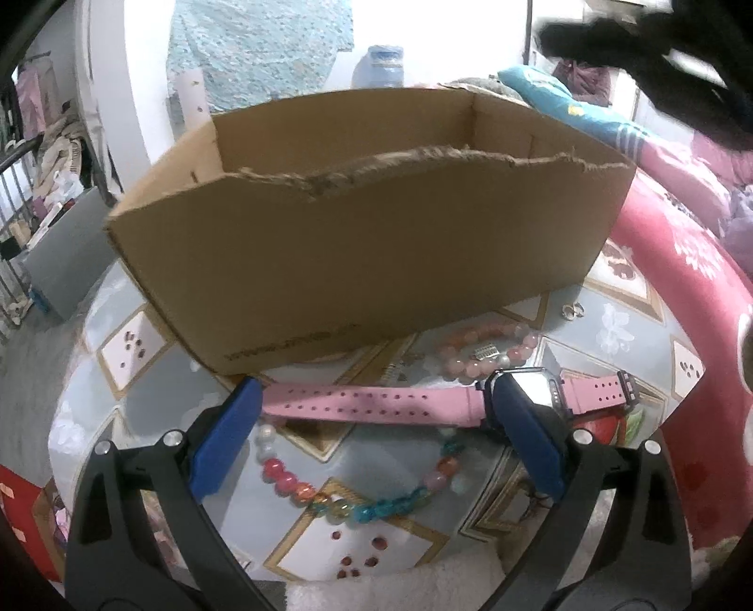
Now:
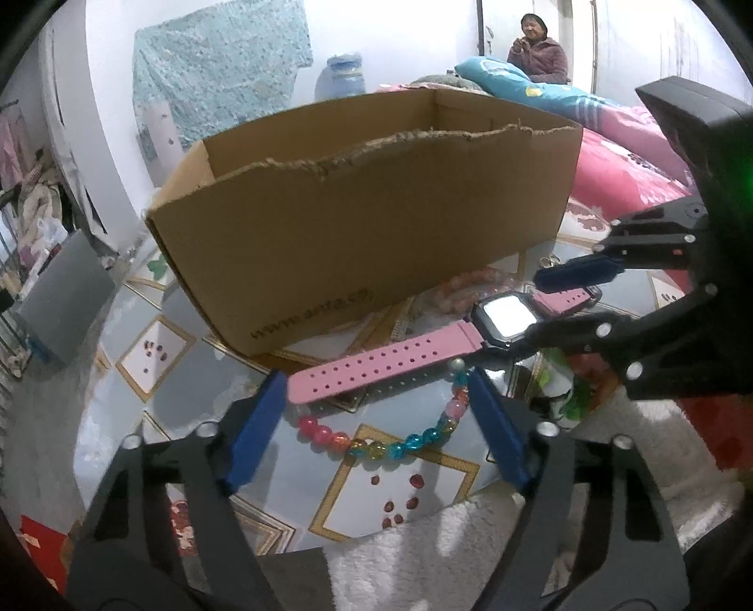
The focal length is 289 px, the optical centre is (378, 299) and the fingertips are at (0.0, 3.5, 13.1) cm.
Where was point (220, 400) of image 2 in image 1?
[189, 414]
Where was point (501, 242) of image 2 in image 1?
[524, 282]
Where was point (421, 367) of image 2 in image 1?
[408, 424]
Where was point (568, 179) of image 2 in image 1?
[610, 220]
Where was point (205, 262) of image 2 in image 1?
[169, 279]
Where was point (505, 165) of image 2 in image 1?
[547, 197]
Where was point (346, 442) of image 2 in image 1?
[310, 493]
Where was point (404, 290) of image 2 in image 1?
[404, 325]
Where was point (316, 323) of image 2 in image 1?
[298, 351]
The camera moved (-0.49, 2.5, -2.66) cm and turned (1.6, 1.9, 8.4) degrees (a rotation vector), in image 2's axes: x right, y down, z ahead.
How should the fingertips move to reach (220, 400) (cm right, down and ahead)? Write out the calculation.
Match in image 1: (189, 414)
Lens distortion: too large to triangulate
Estimated depth ≈ 15.3 cm
Right of the camera ≈ -9.9 cm
Down from the camera ≈ 6.3 cm
From the fingertips = (right, down, depth) - fingertips = (-9.9, 6.3, 15.3) - (0.0, 3.5, 13.1) = (-9.9, 2.8, 2.2) cm
Between the fingers? no
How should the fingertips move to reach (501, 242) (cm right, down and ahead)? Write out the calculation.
Match in image 1: (524, 282)
Lens distortion: too large to triangulate
Estimated depth ≈ 20.5 cm
Right of the camera ≈ 9.5 cm
Down from the camera ≈ -4.4 cm
From the fingertips = (right, down, depth) - fingertips = (9.5, -4.4, 20.5) - (0.0, 3.5, 13.1) = (9.5, -7.9, 7.4) cm
Between the fingers? no
